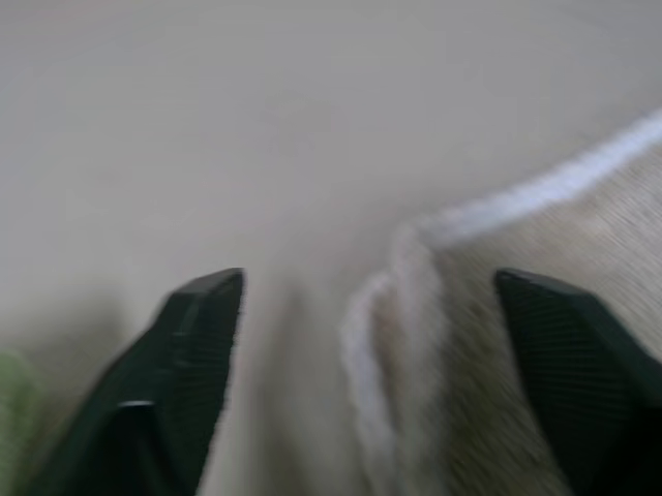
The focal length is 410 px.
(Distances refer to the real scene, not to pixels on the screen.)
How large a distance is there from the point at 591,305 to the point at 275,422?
0.079 m

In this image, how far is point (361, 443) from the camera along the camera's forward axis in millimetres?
99

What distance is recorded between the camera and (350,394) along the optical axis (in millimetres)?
107

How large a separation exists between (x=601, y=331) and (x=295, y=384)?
7.5 cm

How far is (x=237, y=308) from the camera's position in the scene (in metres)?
0.097

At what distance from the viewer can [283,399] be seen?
11.0cm

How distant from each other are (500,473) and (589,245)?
75mm

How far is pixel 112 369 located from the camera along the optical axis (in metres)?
0.061

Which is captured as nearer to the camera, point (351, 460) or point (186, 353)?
point (186, 353)

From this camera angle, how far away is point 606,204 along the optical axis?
130mm

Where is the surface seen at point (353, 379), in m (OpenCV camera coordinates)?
(0.006, 0.035, 0.109)

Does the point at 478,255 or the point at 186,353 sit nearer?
the point at 186,353

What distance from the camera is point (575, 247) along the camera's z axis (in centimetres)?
12.3

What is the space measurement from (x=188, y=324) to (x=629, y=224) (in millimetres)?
129

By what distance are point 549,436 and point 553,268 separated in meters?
0.060

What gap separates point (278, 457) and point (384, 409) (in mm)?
29

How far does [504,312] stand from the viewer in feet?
0.306

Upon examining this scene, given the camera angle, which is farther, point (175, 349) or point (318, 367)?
point (318, 367)

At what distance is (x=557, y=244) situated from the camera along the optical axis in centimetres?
12.5

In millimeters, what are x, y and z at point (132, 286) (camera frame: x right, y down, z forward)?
(-69, 13, 141)

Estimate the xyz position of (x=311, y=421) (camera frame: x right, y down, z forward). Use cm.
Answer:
(-0.5, 4.5, 10.5)
